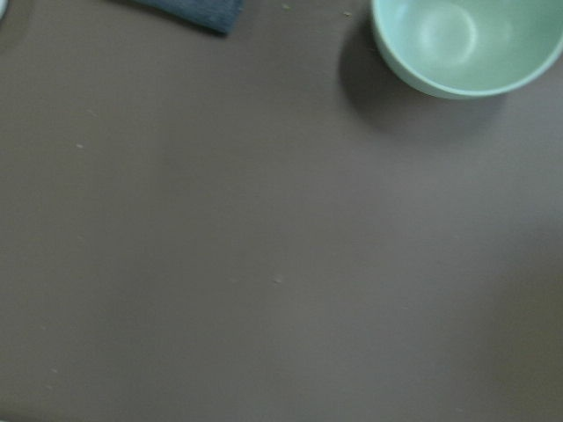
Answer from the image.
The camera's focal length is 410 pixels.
> What is the depth value of the spot at (252, 396)? Tell me briefly.
Roughly 310 mm from the viewpoint.
> What is the depth value of the spot at (39, 394)? Tell me briefly.
Roughly 309 mm from the viewpoint.
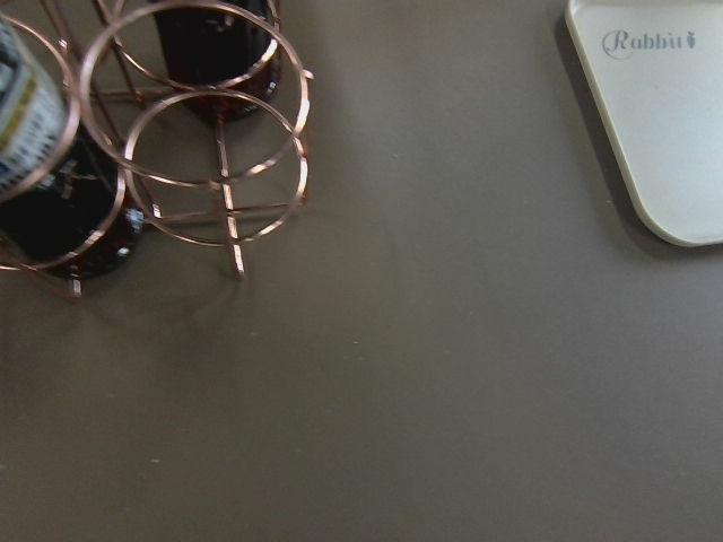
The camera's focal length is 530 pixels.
> What is the depth value of the spot at (659, 438)? Tell me briefly.
Roughly 315 mm from the viewpoint.
> What is the depth value of the spot at (149, 52)? Tell me briefly.
Roughly 385 mm from the viewpoint.
